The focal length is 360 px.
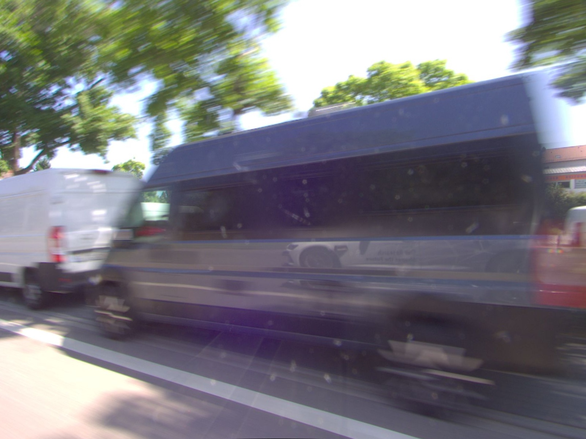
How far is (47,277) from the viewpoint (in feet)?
19.9

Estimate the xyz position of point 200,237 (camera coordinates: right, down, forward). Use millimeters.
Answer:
(-1013, 194, 3894)

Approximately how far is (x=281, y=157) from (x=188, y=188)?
1269 millimetres

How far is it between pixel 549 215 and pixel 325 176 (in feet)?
5.39

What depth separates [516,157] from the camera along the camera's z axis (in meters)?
2.55

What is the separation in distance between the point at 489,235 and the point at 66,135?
13.3 m

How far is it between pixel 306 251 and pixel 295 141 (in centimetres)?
99

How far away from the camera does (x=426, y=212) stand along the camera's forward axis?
111 inches

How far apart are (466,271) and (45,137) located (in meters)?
14.2

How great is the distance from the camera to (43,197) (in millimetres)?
6058

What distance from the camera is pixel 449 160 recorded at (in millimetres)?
2778

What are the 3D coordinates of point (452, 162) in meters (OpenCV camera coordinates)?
(1.19, -0.41, 2.76)

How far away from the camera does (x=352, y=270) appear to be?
10.3 feet

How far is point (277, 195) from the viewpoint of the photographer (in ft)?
11.3

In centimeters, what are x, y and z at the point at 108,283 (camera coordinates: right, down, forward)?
(-269, 90, 512)

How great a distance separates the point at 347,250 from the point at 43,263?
5.72 m

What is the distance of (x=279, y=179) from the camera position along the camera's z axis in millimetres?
3394

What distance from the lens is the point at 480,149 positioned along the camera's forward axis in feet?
8.67

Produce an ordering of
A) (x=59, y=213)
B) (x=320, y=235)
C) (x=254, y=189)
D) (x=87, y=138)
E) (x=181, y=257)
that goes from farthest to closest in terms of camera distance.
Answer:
(x=87, y=138)
(x=59, y=213)
(x=181, y=257)
(x=254, y=189)
(x=320, y=235)

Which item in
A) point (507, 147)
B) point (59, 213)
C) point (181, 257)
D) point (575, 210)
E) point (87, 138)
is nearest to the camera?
point (575, 210)

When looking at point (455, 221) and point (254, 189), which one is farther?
point (254, 189)

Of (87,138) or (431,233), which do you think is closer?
(431,233)

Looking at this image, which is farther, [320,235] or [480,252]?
[320,235]
